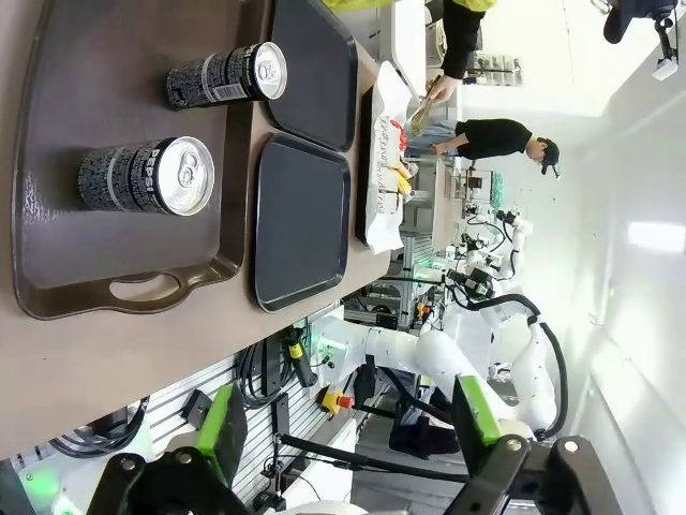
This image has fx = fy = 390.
- Is distance camera to the spot at [236, 90] smaller than 0.44 meters? True or false?
- true
- What's the z-distance of the spot at [608, 124] from the camera (meters)?
- approximately 3.969 meters
- In this image, is the spot at [279, 144] over 0.29 meters away from the camera? True or false?
- true
- depth check: the spot at [105, 259] vs the spot at [636, 366], which is farther
- the spot at [636, 366]
- Is it the spot at [147, 320] or the spot at [669, 322] that's closer to the camera?
- the spot at [147, 320]
- how far away is the spot at [608, 124] from the spot at [105, 259]
(in meters)
- approximately 5.472 meters
